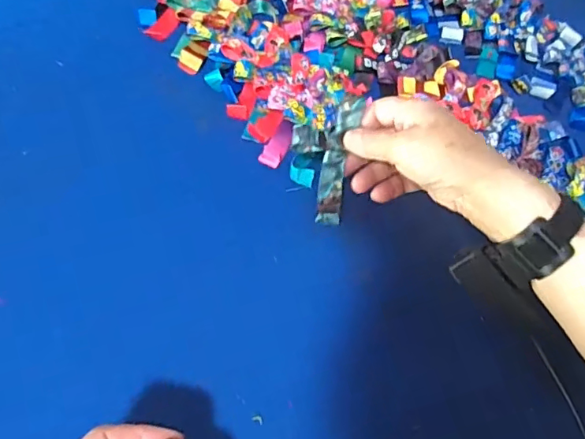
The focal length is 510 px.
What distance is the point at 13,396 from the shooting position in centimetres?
43.6

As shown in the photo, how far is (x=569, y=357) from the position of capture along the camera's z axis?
38.5cm

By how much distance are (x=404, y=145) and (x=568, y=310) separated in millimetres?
170

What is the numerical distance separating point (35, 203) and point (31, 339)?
0.128 metres

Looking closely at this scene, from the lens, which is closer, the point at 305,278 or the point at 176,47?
the point at 305,278

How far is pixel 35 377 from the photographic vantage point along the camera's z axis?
0.445 meters

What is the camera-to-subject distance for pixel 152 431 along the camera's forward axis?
1.083ft

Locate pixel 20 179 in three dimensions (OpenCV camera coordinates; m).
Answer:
(-0.261, -0.041, 0.510)

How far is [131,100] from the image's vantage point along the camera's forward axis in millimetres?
557

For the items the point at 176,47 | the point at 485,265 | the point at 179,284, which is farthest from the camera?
the point at 176,47

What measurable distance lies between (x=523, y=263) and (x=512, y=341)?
70 mm

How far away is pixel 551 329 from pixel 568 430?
74 millimetres

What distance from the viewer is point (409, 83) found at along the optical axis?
1.777 ft

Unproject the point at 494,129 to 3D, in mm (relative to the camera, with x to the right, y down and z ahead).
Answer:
(214, -96, 524)

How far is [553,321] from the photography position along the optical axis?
386 mm

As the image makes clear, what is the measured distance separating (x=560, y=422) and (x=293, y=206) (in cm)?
28.2

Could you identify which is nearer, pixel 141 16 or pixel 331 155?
pixel 331 155

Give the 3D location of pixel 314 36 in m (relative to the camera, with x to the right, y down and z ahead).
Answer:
(0.027, -0.214, 0.581)

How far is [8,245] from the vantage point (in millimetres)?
481

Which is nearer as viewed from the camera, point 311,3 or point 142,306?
point 142,306

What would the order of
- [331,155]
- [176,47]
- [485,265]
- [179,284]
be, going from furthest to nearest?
[176,47] > [179,284] > [331,155] > [485,265]

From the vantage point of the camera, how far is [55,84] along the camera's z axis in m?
0.562

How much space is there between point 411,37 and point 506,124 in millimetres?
161
